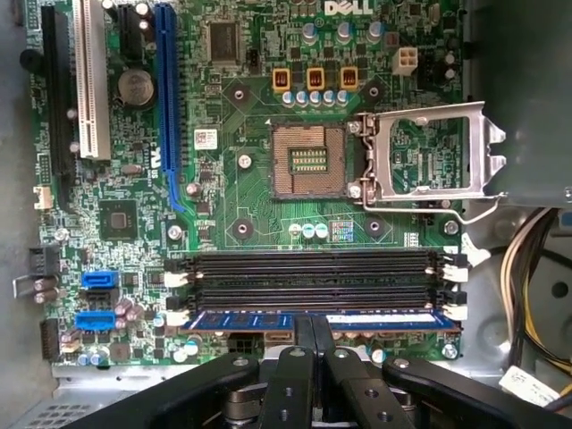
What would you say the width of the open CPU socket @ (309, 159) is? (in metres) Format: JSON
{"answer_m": 0.039}
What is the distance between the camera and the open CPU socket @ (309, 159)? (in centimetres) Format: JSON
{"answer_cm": 19.8}
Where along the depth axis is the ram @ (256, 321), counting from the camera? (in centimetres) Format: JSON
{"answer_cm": 19.0}
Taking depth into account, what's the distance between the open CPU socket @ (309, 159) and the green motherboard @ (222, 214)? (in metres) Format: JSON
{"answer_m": 0.058}
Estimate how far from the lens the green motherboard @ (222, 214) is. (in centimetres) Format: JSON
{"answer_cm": 20.2}
